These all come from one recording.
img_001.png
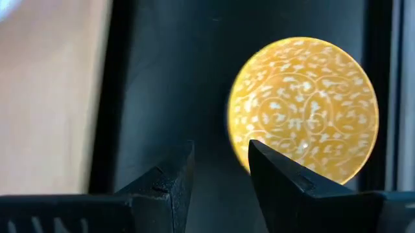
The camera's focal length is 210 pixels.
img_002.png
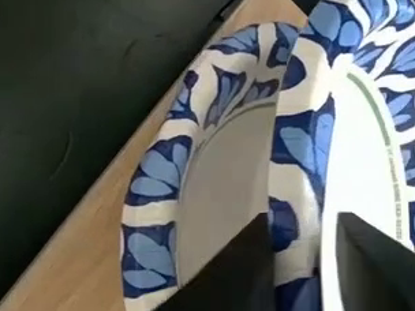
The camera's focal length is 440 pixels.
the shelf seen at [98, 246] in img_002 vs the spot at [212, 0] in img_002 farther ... spot at [212, 0] in img_002
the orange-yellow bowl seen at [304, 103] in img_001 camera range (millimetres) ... 209
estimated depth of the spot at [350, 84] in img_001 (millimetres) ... 177
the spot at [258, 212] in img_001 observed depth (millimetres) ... 199
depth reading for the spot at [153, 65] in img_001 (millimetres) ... 198
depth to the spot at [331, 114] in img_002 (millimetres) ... 97
